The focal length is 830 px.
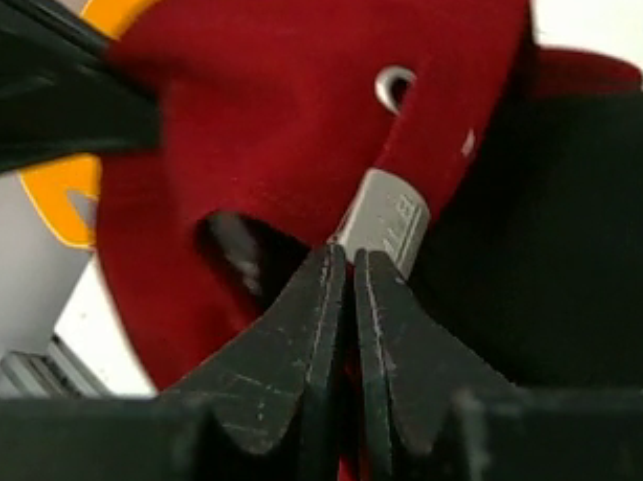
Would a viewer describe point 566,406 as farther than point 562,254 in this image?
No

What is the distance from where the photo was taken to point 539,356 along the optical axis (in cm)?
18.2

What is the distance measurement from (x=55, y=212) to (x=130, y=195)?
396 millimetres

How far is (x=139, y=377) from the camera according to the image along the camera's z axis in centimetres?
64.9

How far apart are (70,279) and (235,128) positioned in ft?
2.178

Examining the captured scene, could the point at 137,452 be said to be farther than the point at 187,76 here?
No

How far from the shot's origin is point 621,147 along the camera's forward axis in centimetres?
19.6

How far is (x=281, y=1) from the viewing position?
0.620 ft

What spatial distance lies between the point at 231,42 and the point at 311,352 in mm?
111

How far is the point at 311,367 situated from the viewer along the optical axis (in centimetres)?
9.0

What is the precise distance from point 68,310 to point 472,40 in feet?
2.060

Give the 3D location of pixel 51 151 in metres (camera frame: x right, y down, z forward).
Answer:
(-0.074, -0.025, 0.228)

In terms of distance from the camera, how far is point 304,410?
0.082m

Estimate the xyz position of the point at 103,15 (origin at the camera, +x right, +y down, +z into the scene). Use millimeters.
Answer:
(-176, -182, 656)

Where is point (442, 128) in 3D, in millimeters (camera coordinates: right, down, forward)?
(24, -22, 162)

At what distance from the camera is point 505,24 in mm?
180

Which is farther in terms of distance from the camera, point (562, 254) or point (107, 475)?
point (562, 254)

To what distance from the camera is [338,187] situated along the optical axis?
0.160 m

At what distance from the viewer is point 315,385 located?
3.43 inches

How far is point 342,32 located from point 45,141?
0.097 metres

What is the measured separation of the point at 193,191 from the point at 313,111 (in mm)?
30
